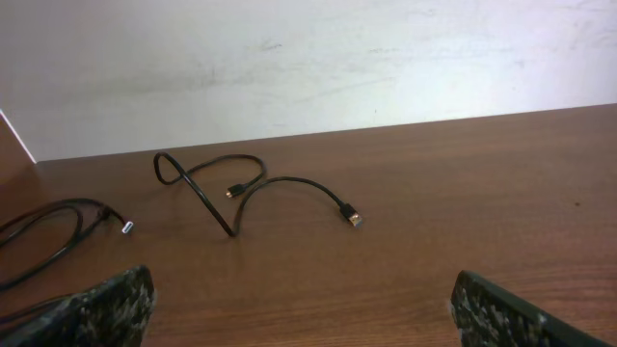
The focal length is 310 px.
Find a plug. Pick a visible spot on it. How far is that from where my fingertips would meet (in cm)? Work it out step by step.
Where the fingertips would meet: at (306, 284), depth: about 9.5 cm
Plug: at (348, 211), depth: about 38.6 cm
Forward = object depth - fingertip depth = 38.6 - 9.5 = 29.1 cm
Right of the fingertips: about 4.9 cm
Down from the fingertips: about 1.2 cm
Straight-line distance = sqrt(forward^2 + right^2 + down^2) = sqrt(29.1^2 + 4.9^2 + 1.2^2) = 29.5 cm
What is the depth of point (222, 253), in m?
0.358
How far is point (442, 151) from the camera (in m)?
0.514
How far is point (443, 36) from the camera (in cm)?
54.3
